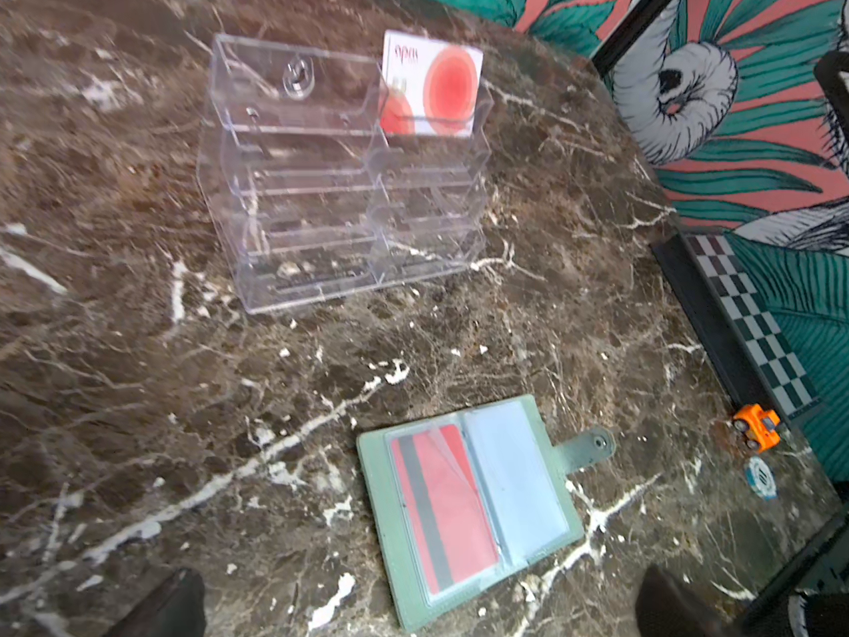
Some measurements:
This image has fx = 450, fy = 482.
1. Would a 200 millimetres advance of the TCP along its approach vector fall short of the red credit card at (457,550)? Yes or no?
No.
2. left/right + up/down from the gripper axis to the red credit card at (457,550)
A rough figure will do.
28 millimetres to the right, 145 millimetres down.
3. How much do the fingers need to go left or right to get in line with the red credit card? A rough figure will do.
28 millimetres to the right.
